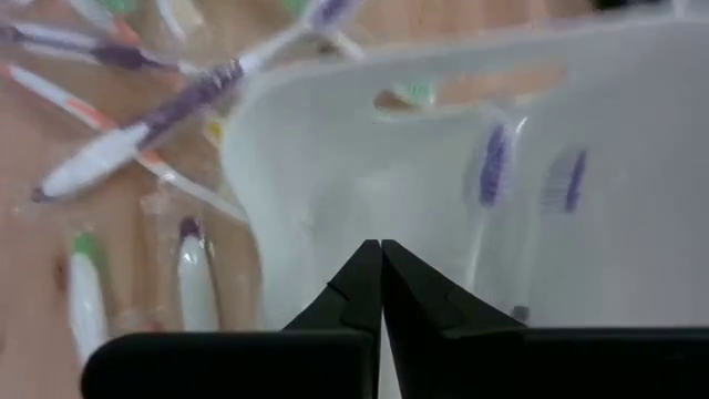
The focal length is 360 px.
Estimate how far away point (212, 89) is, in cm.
16.1
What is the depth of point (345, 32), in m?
0.172
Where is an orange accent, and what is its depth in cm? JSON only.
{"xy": [104, 123], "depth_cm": 17.8}
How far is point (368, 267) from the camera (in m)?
0.084
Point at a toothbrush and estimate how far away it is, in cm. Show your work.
Pixel: (197, 298)
Edge pixels: (178, 277), (210, 273)
Span in the image = √((210 - 178)² + (277 - 273)²) = 32 px
Physical span ≈ 1.4 cm
Depth = focal length × physical span / span in the image = 360 × 1.4 / 32 = 15.7 cm
